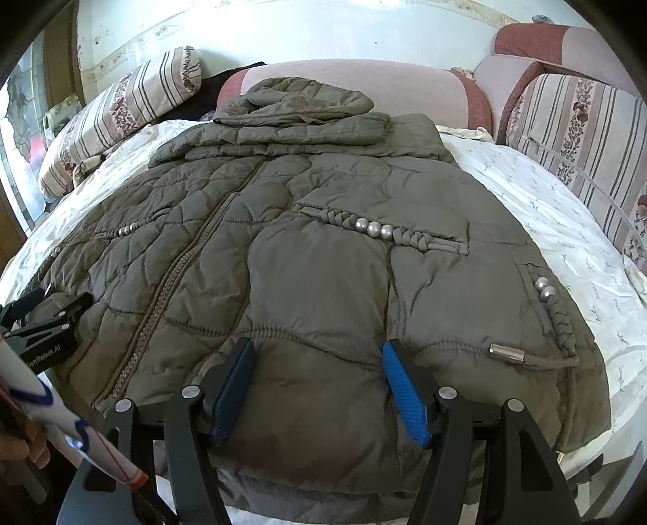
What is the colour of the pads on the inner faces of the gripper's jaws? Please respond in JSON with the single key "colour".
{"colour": "blue"}
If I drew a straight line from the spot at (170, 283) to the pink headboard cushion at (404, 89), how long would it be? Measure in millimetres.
~679 mm
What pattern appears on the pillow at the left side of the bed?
The pillow at the left bears a pattern of stripes with a floral band.
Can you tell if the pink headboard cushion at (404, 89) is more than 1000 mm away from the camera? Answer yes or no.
No.
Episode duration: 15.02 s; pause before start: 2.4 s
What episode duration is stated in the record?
The stated episode duration is 15.02 s.
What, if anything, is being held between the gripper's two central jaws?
Nothing is held between the two central jaws, which are open above the garment on the bed.
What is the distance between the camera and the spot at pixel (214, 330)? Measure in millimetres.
115 mm or so.
